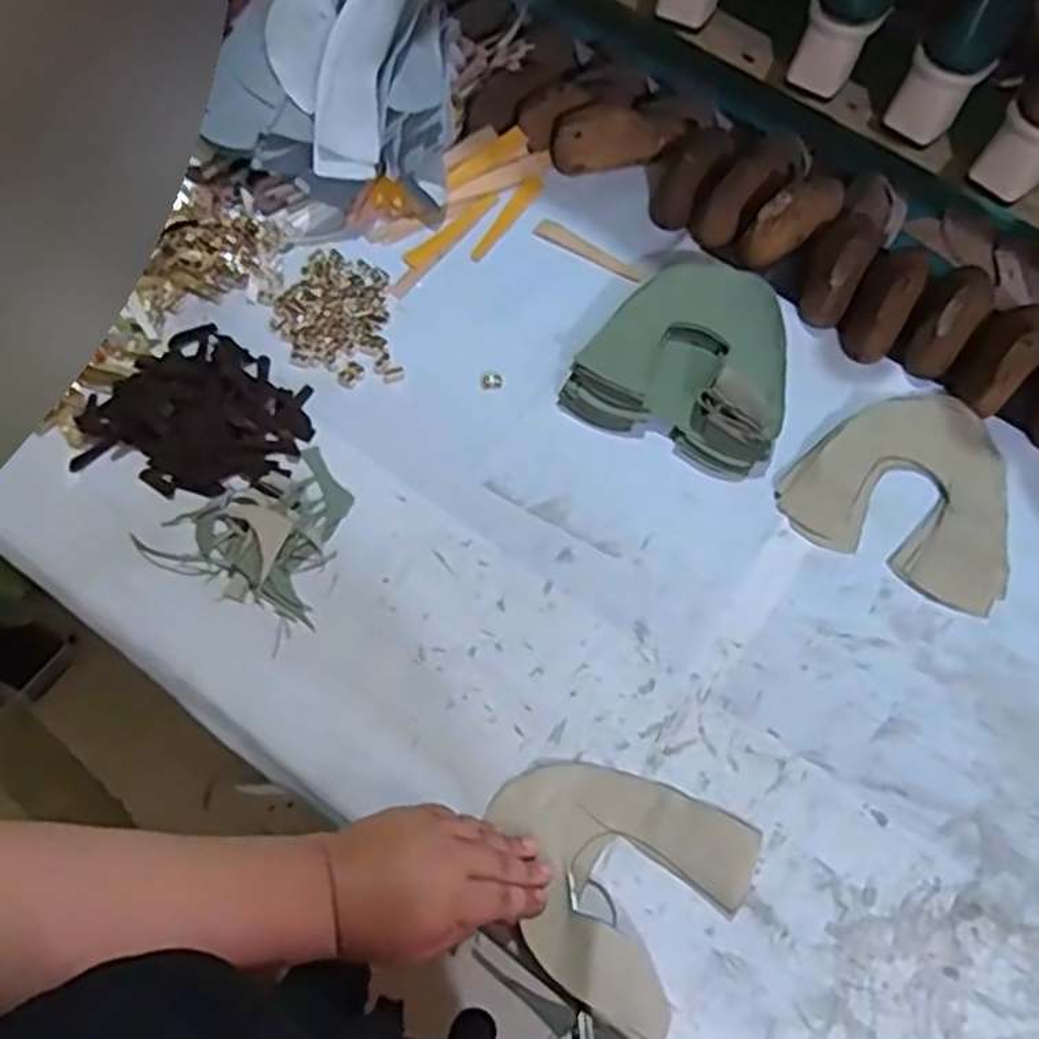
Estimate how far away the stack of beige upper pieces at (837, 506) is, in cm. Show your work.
Opposite edges: (777, 503), (1007, 503)
Actual size ≈ 18.4 cm
Size in pixels = 1007 − 777 = 230 px
Focal length ≈ 850 px
Depth = focal length × actual size ÷ size in pixels = 850 × 18.4 ÷ 230 = 68.0 cm
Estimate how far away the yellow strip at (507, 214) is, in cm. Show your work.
Opposite edges: (539, 177), (472, 260)
Actual size ≈ 9.9 cm
Size in pixels = √((539 − 472)² + (260 − 177)²) = 107 px
Depth = focal length × actual size ÷ size in pixels = 850 × 9.9 ÷ 107 = 78.6 cm
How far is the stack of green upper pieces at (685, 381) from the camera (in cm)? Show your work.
Opposite edges: (575, 355), (778, 437)
Actual size ≈ 18.1 cm
Size in pixels = √((778 − 575)² + (437 − 355)²) = 219 px
Depth = focal length × actual size ÷ size in pixels = 850 × 18.1 ÷ 219 = 70.3 cm
